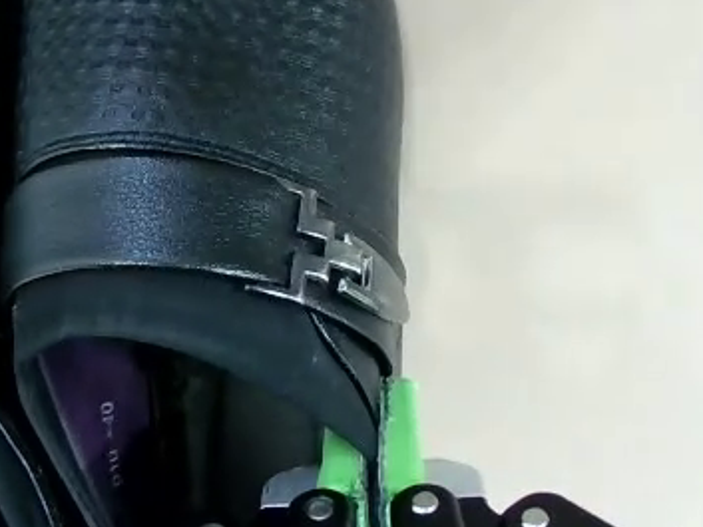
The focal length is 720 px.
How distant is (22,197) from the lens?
119mm

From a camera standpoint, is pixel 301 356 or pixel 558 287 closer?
pixel 301 356

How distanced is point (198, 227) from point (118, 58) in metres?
0.036

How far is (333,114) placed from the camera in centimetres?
13.3

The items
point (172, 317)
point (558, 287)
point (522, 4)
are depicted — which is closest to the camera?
point (172, 317)

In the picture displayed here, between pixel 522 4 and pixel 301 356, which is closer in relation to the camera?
pixel 301 356

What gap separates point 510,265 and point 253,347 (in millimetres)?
120

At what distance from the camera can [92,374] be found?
125mm

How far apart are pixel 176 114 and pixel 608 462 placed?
0.634 ft

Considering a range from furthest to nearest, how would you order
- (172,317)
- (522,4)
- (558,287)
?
(558,287) > (522,4) > (172,317)

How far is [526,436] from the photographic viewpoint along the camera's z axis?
233 mm

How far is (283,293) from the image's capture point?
0.387ft

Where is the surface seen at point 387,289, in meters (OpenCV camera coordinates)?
(0.007, 0.005, 0.138)

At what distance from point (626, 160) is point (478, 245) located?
0.170ft

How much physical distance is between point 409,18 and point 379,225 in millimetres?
81

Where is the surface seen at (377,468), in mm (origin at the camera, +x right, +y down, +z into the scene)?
(5, 36, 123)

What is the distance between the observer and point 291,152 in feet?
0.414

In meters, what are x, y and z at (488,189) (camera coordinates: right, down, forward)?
(0.041, -0.021, 0.209)

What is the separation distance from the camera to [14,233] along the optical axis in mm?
119

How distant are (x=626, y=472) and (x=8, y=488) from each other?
0.199 meters

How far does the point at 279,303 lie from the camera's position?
0.118 meters

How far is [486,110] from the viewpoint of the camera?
20.2cm

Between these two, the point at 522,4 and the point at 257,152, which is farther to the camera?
the point at 522,4
